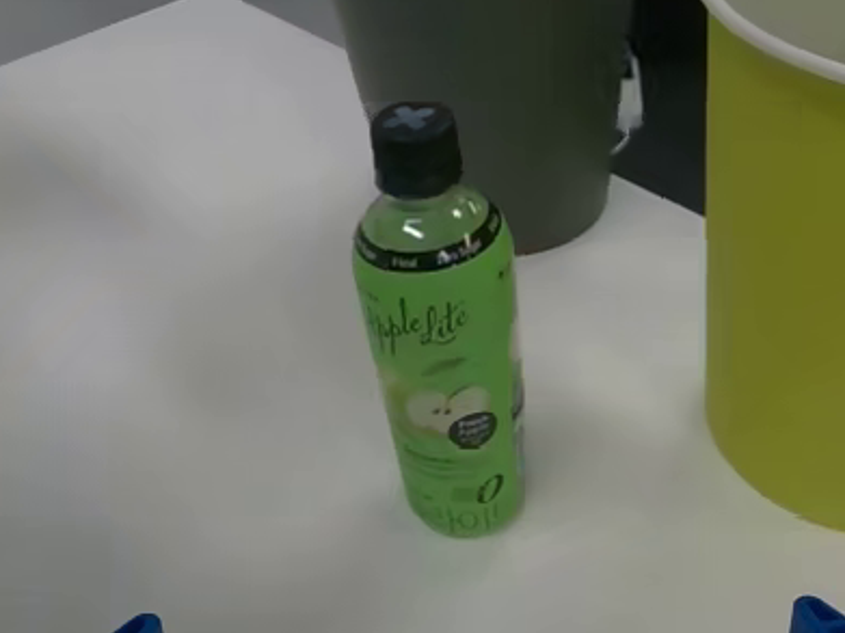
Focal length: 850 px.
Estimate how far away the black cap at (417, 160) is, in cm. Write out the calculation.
Actual size ≈ 3.4 cm
Edge pixels: (410, 101), (422, 198)
Apparent size = √((422 - 410)² + (198 - 101)²) = 98 px
Distance = focal length · actual size / apparent size = 850 · 3.4 / 98 = 29.5 cm
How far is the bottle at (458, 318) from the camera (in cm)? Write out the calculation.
Actual size ≈ 5.8 cm
Edge pixels: (367, 325), (515, 315)
Apparent size = √((515 - 367)² + (325 - 315)²) = 148 px
Distance = focal length · actual size / apparent size = 850 · 5.8 / 148 = 33.3 cm
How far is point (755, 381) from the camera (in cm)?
37.1
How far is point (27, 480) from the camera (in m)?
0.463
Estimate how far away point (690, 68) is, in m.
2.291
